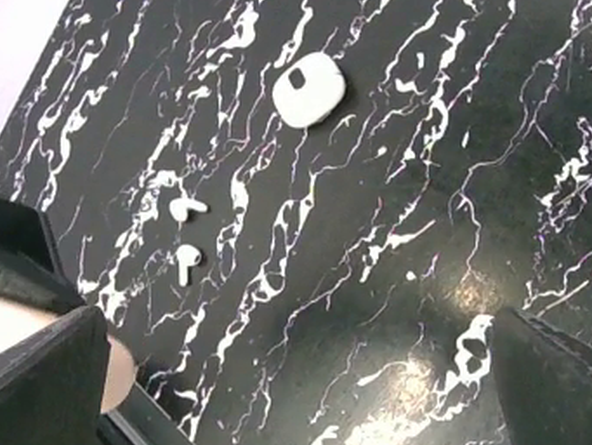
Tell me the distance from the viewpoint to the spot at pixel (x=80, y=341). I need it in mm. 129 millimetres
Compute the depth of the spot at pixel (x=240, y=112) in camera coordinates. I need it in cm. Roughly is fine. 55 centimetres
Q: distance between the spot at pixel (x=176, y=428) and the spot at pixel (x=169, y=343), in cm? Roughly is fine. 7 centimetres
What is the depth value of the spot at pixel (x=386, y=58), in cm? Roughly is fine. 49 centimetres
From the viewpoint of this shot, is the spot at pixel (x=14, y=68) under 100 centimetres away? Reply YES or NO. YES
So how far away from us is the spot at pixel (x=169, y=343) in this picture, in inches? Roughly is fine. 21 inches
